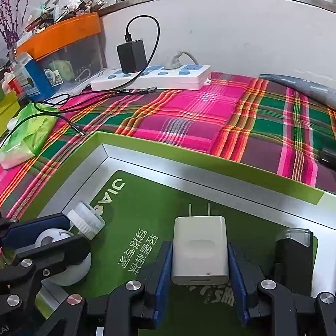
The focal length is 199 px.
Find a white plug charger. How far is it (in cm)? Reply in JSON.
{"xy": [199, 249], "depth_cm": 11.1}
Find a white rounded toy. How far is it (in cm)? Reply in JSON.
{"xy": [70, 268], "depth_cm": 10.6}
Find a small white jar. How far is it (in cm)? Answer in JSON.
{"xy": [86, 220], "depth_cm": 12.3}
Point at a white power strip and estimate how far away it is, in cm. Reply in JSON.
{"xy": [151, 74], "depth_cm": 29.8}
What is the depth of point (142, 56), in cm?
30.7
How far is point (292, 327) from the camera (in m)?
0.052
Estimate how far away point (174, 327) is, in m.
0.101
